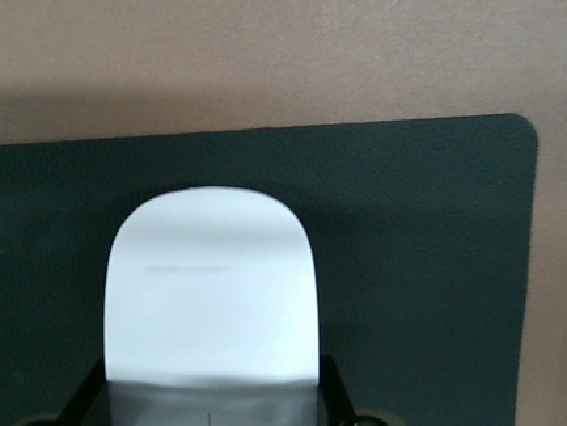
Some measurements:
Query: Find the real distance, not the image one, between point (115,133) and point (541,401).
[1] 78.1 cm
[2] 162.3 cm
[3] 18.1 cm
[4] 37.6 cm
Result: 3
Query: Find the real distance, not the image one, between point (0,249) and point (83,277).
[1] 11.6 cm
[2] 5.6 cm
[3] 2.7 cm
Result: 3
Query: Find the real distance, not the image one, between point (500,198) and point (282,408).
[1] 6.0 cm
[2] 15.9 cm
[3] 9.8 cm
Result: 3
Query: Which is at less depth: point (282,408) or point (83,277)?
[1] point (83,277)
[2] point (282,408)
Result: 2
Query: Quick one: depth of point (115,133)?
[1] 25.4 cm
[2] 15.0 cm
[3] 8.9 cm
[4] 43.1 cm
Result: 2
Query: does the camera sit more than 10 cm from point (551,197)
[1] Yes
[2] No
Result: 1
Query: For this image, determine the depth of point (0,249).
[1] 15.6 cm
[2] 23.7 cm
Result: 1
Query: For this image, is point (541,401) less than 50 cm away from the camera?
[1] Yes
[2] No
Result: 1
